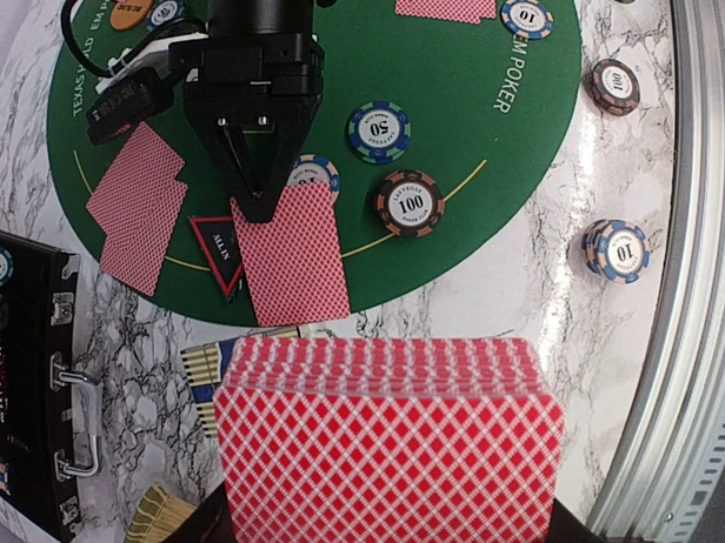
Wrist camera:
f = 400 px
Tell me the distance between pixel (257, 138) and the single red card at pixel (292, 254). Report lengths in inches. 3.5 inches
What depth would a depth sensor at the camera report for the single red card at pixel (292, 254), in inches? 9.5 inches
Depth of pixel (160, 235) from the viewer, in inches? 10.6 inches
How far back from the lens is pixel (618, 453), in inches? 9.2 inches
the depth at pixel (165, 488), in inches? 10.8 inches
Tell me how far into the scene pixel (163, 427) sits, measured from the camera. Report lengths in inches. 10.8 inches
